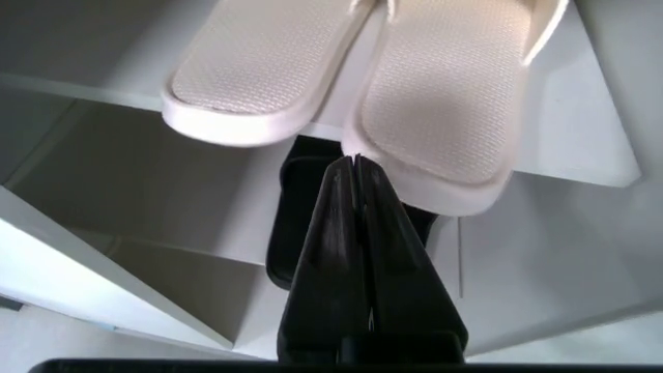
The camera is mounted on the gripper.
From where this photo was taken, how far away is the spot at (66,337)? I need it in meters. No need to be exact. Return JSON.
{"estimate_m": 0.64}
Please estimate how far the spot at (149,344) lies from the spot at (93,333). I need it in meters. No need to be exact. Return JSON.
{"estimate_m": 0.12}
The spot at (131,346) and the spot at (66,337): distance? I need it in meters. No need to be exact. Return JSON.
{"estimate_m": 0.13}
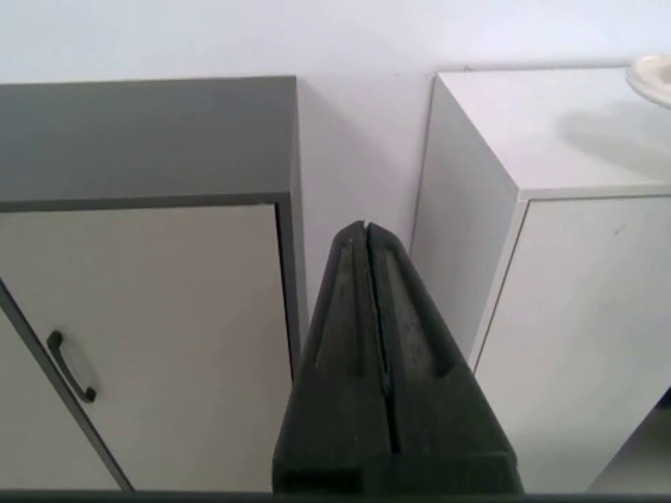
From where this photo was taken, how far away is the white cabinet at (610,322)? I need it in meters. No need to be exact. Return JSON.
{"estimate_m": 0.44}
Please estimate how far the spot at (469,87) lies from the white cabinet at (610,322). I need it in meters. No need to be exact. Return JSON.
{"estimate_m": 0.28}
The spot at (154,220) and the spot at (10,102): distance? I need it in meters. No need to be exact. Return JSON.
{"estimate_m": 0.29}
